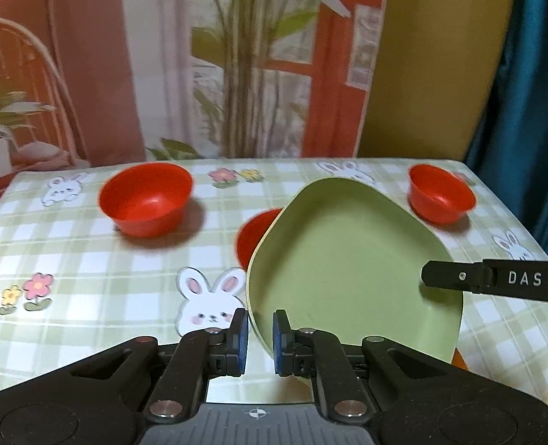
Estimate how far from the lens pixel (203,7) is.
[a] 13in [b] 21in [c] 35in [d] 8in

a

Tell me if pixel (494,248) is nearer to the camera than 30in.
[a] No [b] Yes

b

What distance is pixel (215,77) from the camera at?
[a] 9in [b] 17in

b

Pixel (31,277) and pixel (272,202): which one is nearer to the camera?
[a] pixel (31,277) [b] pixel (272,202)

a

